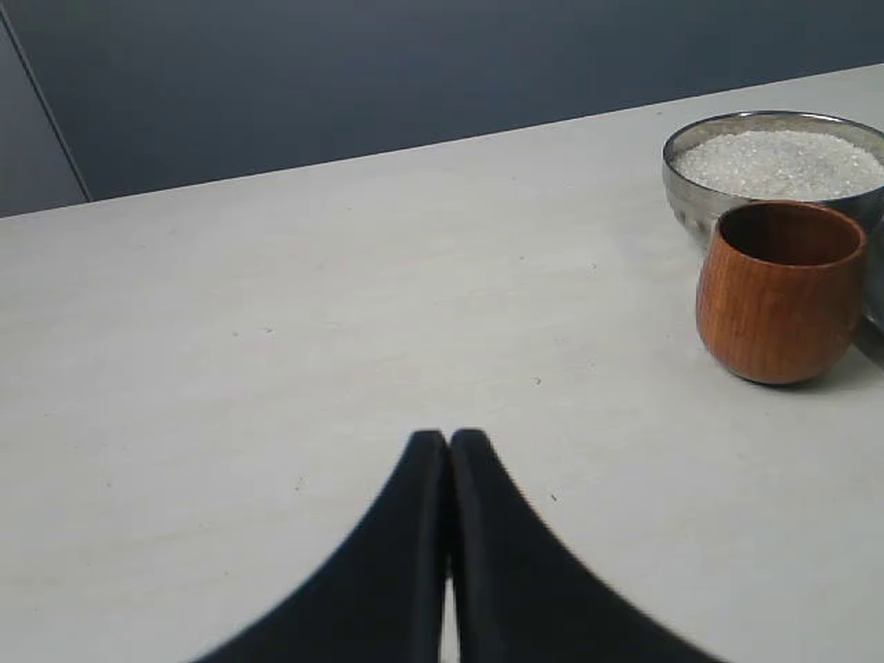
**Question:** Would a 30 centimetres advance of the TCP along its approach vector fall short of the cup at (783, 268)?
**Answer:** no

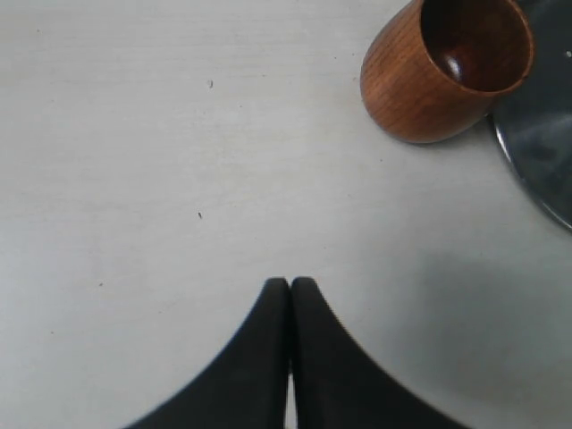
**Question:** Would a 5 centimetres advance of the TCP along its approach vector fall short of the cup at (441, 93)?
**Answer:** yes

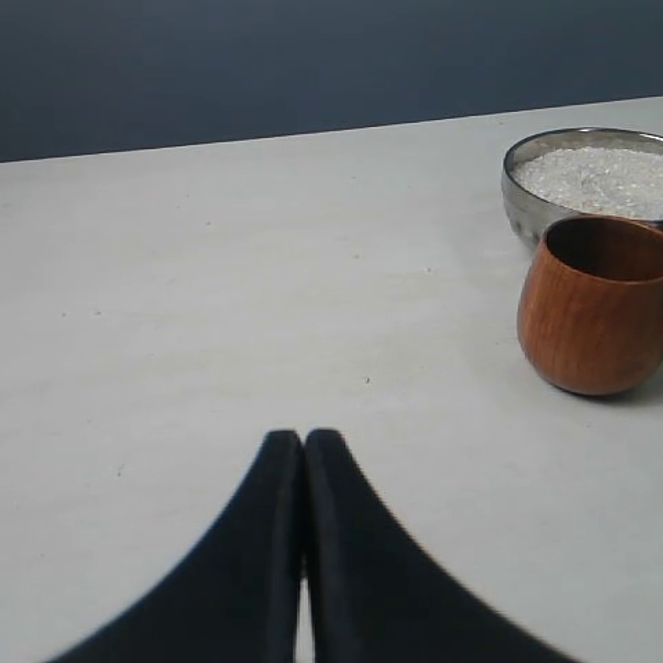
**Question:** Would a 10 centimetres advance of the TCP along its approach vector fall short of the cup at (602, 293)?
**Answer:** yes

